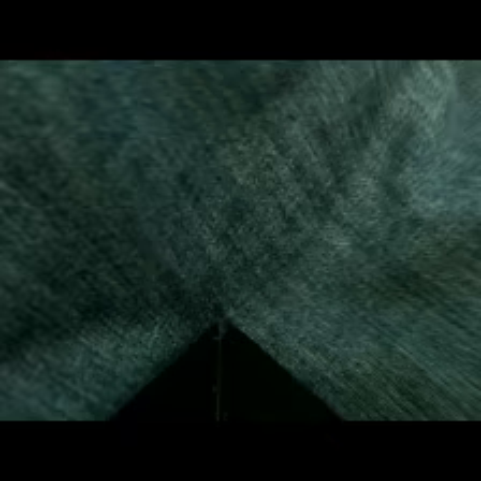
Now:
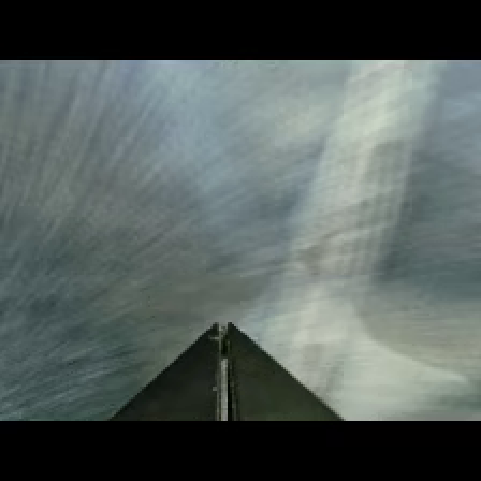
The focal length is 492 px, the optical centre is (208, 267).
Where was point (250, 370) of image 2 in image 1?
on the gripper
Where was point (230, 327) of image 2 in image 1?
on the gripper
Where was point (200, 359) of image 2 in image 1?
on the gripper
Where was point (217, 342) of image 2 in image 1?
on the gripper
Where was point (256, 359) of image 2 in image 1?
on the gripper
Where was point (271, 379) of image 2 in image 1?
on the gripper
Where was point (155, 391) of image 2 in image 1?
on the gripper
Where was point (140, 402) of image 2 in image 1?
on the gripper
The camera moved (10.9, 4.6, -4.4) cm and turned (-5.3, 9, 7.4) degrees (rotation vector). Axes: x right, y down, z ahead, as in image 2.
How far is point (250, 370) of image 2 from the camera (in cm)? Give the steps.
In image 1: it moves with the camera, so can't triangulate
Estimated depth ≈ 14.8 cm
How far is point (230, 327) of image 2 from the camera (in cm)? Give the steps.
In image 1: it moves with the camera, so can't triangulate
Estimated depth ≈ 19.1 cm
